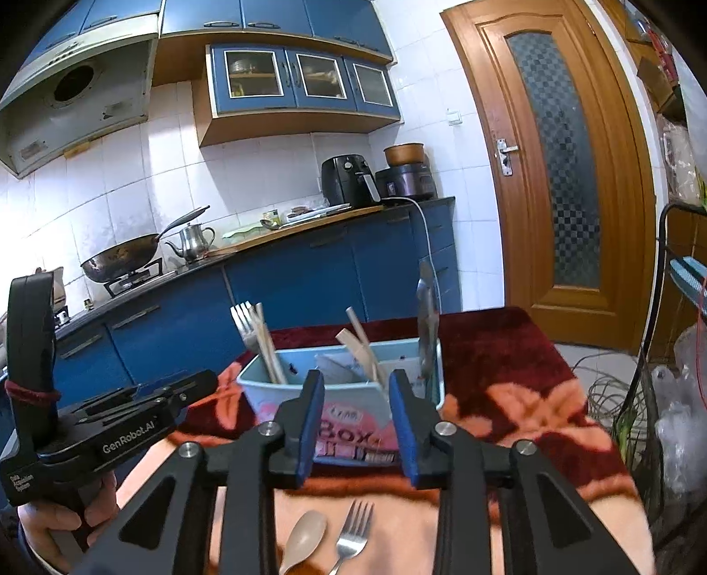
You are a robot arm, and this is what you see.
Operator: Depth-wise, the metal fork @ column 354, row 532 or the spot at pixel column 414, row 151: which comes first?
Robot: the metal fork @ column 354, row 532
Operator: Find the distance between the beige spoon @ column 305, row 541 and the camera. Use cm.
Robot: ~15.0 centimeters
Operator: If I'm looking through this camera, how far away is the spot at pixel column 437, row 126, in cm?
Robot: ~131.2 centimeters
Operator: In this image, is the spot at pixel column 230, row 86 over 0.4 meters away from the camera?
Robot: yes
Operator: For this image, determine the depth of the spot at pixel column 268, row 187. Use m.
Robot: ~1.279 meters
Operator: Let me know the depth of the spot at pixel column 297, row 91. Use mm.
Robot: ~984 millimeters
